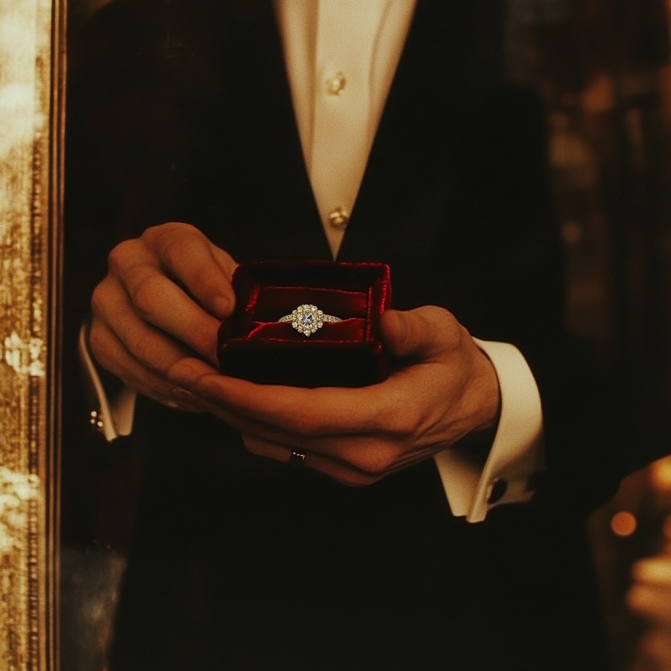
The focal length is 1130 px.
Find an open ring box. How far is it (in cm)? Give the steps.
Position in the image: (292, 346)
Edge pixels: (219, 332), (389, 305)
Size in pixels = √((389 - 219)² + (332 - 305)²) = 172 px
True size ≈ 7.7 cm
Distance = focal length · true size / size in pixels = 1130 · 7.7 / 172 = 50.6 cm
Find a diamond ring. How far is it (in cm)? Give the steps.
Position in the image: (308, 318)
Edge pixels: (278, 319), (341, 319)
Size in pixels = 341 - 278 = 63 px
True size ≈ 2.8 cm
Distance = focal length · true size / size in pixels = 1130 · 2.8 / 63 = 50.2 cm
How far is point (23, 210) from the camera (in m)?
0.582
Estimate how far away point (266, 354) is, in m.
0.492
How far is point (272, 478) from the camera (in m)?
0.556
